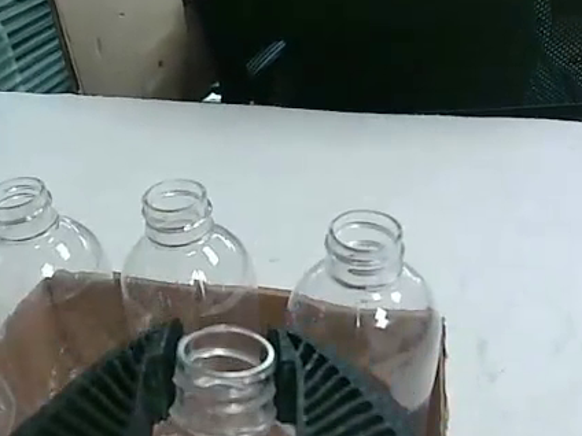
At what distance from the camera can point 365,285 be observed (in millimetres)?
162

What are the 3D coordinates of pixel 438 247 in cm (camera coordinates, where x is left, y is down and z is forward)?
(-7.5, 1.5, 32.0)

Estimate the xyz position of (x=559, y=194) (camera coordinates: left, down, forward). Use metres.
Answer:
(-0.146, -0.013, 0.350)

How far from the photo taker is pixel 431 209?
13.62 inches

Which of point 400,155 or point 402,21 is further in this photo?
point 402,21

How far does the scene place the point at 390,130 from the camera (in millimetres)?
415

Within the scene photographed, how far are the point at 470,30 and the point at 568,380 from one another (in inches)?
14.64

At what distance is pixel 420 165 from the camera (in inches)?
14.99

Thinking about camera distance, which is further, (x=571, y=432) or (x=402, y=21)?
(x=402, y=21)

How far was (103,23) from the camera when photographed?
1.123 metres

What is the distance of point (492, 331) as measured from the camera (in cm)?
27.4

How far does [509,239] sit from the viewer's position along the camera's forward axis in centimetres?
32.2

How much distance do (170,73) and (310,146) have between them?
104.3 centimetres

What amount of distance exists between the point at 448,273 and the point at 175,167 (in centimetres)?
18.6

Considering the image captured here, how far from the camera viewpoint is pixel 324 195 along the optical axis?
0.362 m

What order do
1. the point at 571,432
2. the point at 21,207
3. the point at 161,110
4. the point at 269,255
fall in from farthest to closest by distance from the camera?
the point at 161,110 > the point at 269,255 > the point at 571,432 > the point at 21,207

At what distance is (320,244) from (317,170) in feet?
0.234

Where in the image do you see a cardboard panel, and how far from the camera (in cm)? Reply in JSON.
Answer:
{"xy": [114, 7], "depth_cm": 114.7}
